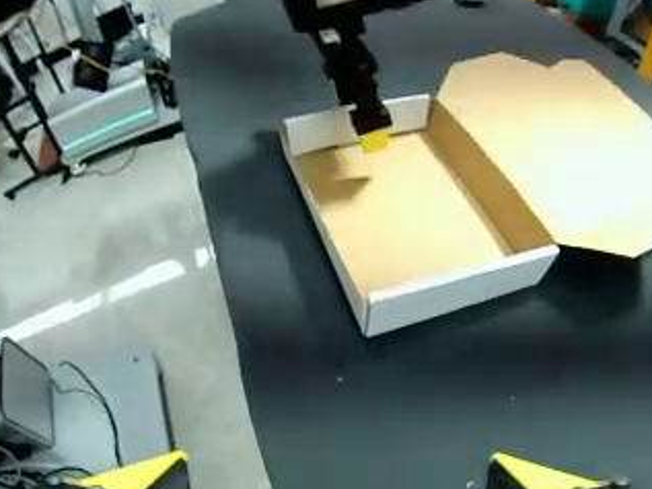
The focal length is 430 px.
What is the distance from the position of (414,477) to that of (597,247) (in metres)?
0.19

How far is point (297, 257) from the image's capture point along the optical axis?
320 millimetres

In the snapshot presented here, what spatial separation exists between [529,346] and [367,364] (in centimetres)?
11.3

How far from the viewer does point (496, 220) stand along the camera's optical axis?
0.32 metres

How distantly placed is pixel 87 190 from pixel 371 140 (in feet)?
5.22

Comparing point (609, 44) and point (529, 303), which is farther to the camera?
point (609, 44)

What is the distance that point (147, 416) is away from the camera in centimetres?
89.0

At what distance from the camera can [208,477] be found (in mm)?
871

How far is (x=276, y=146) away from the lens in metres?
0.41

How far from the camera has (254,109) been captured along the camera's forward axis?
17.85 inches

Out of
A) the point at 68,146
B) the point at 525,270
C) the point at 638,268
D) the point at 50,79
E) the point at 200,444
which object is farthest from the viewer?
the point at 50,79

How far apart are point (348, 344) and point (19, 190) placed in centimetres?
201.4

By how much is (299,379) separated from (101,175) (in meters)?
1.69

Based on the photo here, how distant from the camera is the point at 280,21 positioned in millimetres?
625

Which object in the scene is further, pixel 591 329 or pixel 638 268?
pixel 638 268

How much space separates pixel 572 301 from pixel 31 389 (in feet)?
3.61

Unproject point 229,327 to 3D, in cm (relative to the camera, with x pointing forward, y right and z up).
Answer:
(113.4, -26.3, -22.3)

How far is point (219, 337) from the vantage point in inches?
43.95

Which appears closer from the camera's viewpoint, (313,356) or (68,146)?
(313,356)

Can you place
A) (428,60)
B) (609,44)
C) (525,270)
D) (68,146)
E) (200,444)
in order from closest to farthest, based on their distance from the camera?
(525,270)
(428,60)
(200,444)
(68,146)
(609,44)

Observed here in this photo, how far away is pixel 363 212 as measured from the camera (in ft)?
1.12

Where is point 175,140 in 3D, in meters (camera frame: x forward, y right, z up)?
(1.703, -0.626, 0.448)

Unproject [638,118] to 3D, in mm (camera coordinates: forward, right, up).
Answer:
(312, 287, 128)
